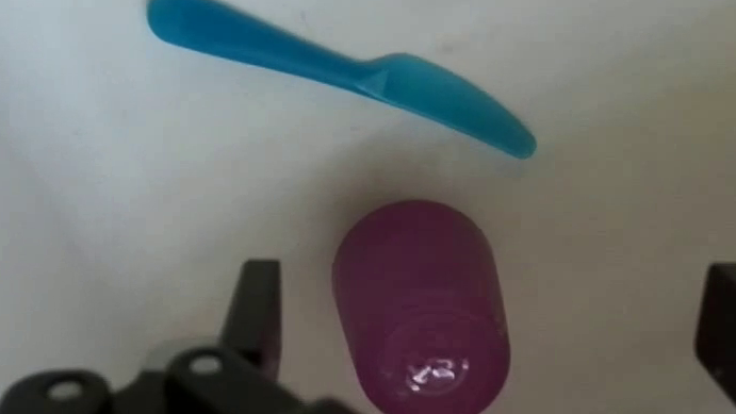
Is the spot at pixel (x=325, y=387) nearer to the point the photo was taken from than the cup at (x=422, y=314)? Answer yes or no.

No.

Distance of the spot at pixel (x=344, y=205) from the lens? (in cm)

Its depth is about 36.1 cm.

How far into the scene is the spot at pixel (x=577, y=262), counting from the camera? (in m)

Approximately 0.376 m.

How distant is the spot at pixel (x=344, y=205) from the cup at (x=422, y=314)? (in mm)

Best guess: 86 mm.

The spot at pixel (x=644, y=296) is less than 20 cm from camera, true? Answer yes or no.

No.

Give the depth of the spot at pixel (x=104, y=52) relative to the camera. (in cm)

The depth is 32.9 cm.

